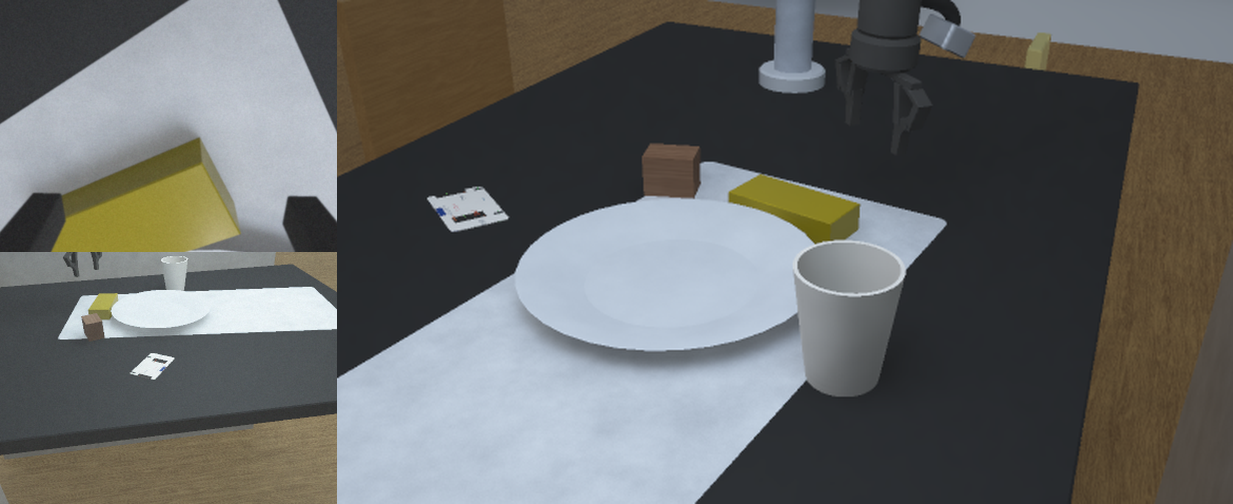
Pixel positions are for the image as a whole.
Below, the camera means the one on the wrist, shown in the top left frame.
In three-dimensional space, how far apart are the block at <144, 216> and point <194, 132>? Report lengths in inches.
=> Roughly 2.1 in in a straight line.
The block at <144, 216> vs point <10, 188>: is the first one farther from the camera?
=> no
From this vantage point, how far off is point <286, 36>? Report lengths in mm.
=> The depth is 152 mm.
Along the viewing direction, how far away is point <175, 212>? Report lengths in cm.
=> 16.6 cm from the camera.
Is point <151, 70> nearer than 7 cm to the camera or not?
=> no
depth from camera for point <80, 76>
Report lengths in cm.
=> That's 16.6 cm.
